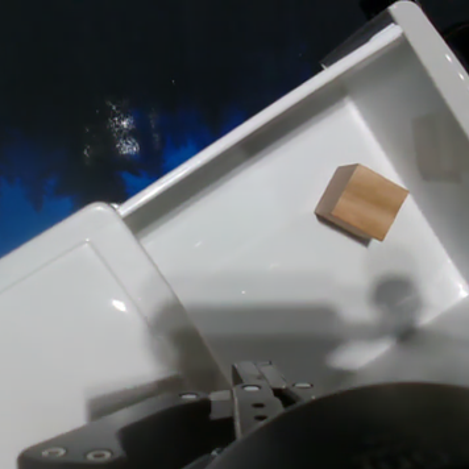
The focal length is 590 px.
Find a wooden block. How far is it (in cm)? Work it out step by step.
Location: (361, 203)
Edges: (328, 184), (394, 219)
Span in pixels = √((394 - 328)² + (219 - 184)²) = 75 px
Actual span ≈ 3.8 cm
Depth = focal length × actual span / span in pixels = 590 × 3.8 / 75 = 29.9 cm
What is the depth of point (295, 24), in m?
0.423
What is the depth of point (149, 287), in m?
0.231
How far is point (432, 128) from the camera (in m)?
0.270
